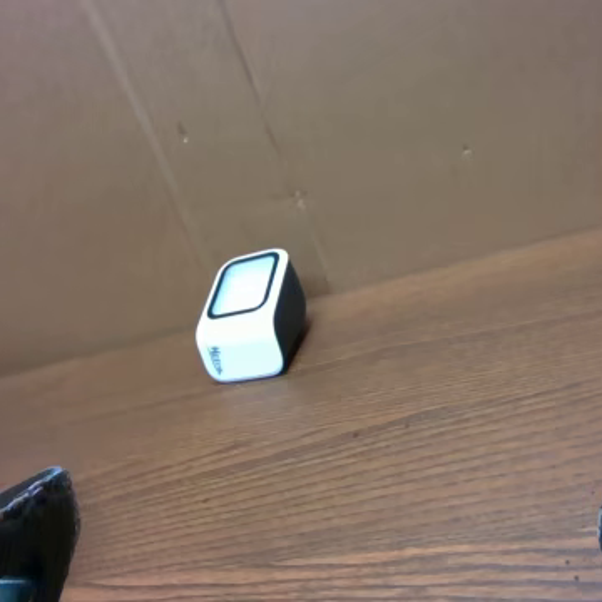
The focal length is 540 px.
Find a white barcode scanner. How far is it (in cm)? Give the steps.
Location: (249, 328)
Edges: (199, 323), (305, 308)
Size in the image = sqrt((305 - 199)^2 + (323 - 308)^2) = 107 px
Real size ≈ 11.2 cm
Distance = focal length * real size / size in the image = 540 * 11.2 / 107 = 56.5 cm
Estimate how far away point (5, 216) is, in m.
0.712
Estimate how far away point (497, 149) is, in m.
0.561
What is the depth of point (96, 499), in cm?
45.3
